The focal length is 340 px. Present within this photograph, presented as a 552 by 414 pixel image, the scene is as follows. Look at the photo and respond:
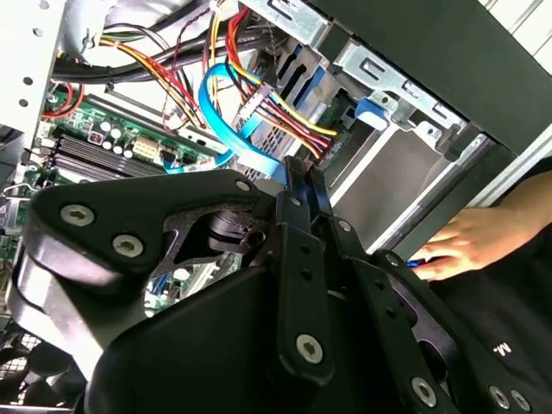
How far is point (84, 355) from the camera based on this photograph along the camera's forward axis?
66 millimetres

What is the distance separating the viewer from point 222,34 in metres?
0.214

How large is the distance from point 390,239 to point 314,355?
166mm

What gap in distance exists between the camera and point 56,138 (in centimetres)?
28.1

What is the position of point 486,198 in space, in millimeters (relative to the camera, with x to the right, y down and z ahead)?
(289, -9, 461)

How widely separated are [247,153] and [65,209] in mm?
92

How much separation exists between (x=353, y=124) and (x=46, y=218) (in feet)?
0.490

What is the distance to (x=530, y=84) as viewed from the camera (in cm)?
15.9

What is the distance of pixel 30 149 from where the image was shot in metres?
0.300

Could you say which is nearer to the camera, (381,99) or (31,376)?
(381,99)

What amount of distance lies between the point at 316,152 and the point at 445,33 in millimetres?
77

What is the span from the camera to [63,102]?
276 millimetres

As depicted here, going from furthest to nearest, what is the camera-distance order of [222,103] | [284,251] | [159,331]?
[222,103] > [284,251] > [159,331]

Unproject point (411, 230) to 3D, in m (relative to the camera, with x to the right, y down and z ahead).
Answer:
(0.084, 0.015, 0.208)

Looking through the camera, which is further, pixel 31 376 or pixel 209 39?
pixel 31 376

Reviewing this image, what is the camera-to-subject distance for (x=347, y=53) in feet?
0.464

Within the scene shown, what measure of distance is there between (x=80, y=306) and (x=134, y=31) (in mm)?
245

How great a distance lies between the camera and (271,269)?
9.0cm

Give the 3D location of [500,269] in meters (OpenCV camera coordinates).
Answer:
(0.352, 0.100, 0.526)

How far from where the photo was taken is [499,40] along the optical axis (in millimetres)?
144

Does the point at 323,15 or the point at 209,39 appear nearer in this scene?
the point at 323,15

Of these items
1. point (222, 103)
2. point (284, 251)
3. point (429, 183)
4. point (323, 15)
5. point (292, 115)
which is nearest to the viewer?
point (284, 251)

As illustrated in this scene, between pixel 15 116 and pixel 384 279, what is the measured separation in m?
0.156
